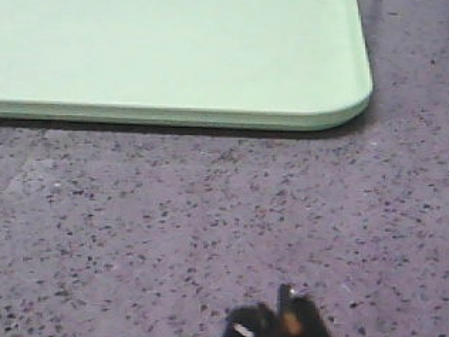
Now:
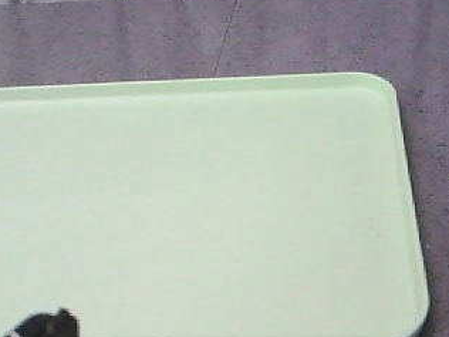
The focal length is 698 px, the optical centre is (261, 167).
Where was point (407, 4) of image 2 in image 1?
out of view
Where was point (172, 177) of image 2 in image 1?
[115, 12]
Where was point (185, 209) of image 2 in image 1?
[125, 33]
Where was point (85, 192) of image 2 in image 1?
[20, 15]
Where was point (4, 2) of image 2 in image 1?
out of view
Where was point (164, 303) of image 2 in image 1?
[93, 88]
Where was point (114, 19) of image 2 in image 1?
out of view
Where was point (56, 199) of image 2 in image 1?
out of view
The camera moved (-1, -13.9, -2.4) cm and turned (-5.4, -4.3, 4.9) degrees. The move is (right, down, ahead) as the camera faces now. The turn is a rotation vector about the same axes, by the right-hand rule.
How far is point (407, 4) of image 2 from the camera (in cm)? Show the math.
In image 1: out of view, so can't triangulate
Depth ~ 65.9 cm
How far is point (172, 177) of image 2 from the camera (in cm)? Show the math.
In image 1: (115, 12)
Lens distortion: small
Corrected for the turn = (115, 12) rotated by (5.4, 4.3, -4.9) degrees = (150, -45)
Disparity in y = -45 - 177 = -222 px
Pixels from centre = -45 - 167 = -212 px
Depth = (focal length * move down - pixels from centre * move ahead) / disparity = (698 * (-13.9) - (-212) * (-2.4)) / (-222) = (-9702.2 - 508.8) / (-222) = -10211 / (-222) = 46.0 cm
